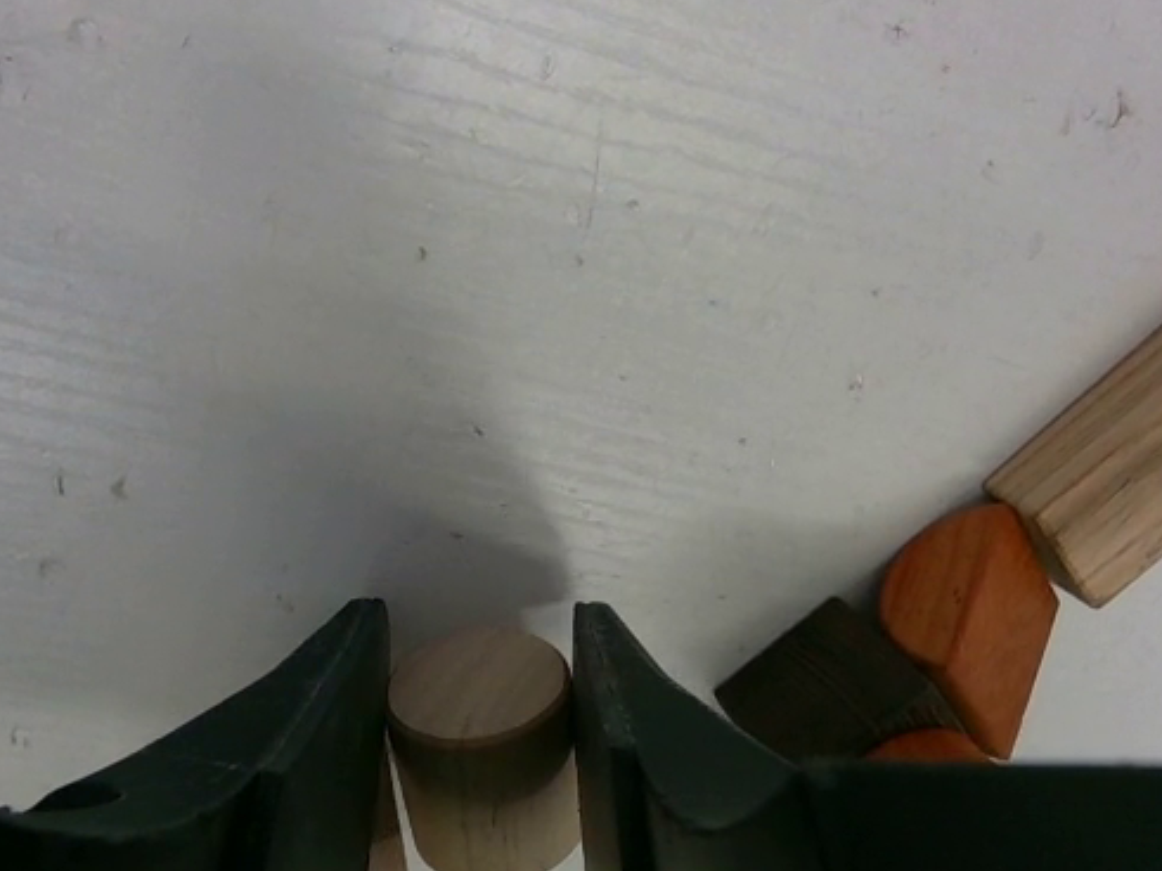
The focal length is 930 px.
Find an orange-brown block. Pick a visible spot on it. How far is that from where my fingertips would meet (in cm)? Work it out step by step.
Where the fingertips would meet: pixel (470, 666), depth ~ 14.8 cm
Orange-brown block: pixel (966, 599), depth ~ 15.6 cm
Forward = object depth - fingertip depth = 15.6 - 14.8 = 0.8 cm
Right of the fingertips ~ 8.4 cm
Down from the fingertips ~ -1.0 cm
Distance = sqrt(forward**2 + right**2 + down**2) = sqrt(0.8**2 + 8.4**2 + (-1.0)**2) = 8.5 cm
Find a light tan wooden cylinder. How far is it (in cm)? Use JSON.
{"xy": [483, 742], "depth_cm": 12.6}
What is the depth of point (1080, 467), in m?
0.16
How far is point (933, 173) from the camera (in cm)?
14.3
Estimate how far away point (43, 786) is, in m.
0.15
